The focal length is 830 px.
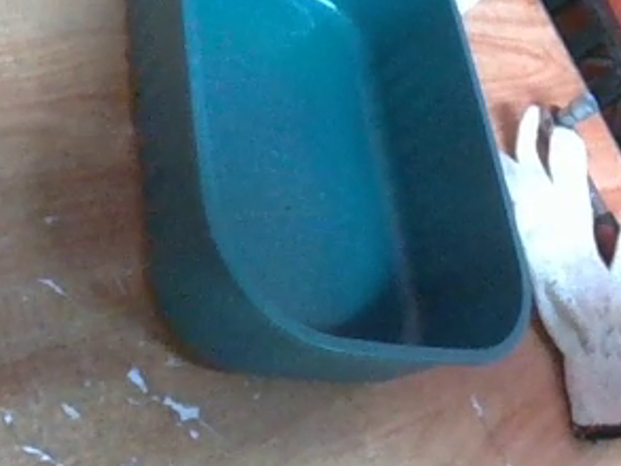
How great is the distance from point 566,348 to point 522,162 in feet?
0.405

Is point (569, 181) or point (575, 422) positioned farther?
point (569, 181)

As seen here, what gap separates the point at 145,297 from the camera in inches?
12.51

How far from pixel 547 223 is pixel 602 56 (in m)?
0.255

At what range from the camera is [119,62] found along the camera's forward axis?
360 mm

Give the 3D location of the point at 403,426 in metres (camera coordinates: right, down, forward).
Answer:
(0.042, 0.088, 0.369)

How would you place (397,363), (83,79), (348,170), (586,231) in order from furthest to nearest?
(586,231)
(348,170)
(83,79)
(397,363)

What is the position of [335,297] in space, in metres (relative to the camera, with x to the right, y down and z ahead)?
(0.012, 0.029, 0.374)

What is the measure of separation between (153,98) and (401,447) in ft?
0.596

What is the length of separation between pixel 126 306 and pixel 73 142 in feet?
0.222

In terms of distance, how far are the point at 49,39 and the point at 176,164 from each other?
9.3cm

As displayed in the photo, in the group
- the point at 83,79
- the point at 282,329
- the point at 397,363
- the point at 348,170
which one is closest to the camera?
the point at 282,329

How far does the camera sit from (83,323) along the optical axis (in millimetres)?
298

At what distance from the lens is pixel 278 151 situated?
0.392 m

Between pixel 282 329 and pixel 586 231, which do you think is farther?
pixel 586 231

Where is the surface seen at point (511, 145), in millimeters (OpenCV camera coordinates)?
(131, -57, 531)

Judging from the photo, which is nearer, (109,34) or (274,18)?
(109,34)

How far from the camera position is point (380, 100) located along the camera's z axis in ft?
1.465

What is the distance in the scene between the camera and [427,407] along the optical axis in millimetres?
383

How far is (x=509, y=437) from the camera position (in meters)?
0.409

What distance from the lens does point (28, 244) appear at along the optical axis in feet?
0.980

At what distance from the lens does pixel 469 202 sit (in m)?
0.387

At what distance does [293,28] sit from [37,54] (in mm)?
145
